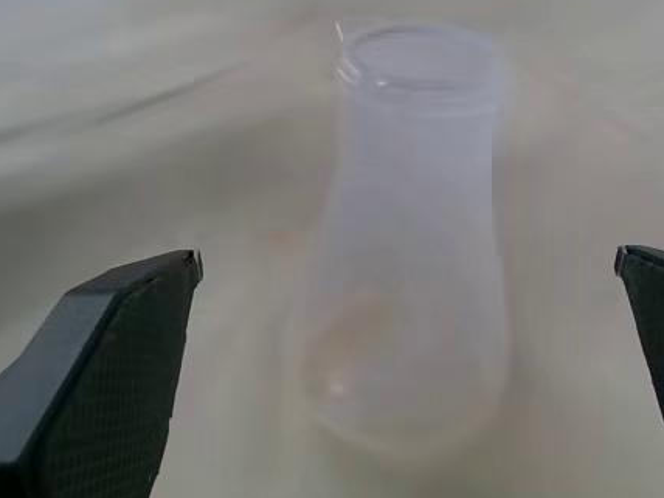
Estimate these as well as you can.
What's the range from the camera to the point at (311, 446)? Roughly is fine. 206 millimeters
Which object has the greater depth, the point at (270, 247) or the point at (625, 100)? the point at (625, 100)
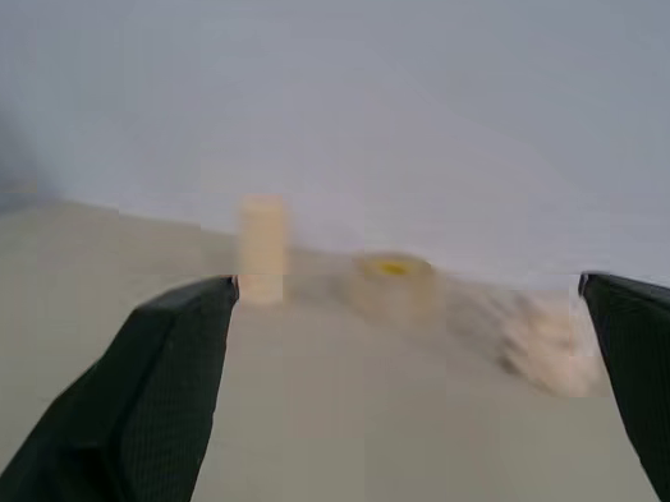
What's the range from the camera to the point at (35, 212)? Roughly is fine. 883 millimeters
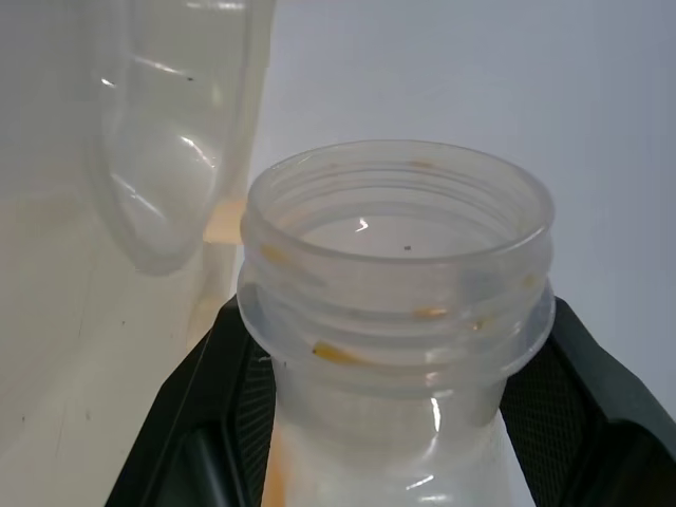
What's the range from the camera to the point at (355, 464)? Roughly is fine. 87 millimeters
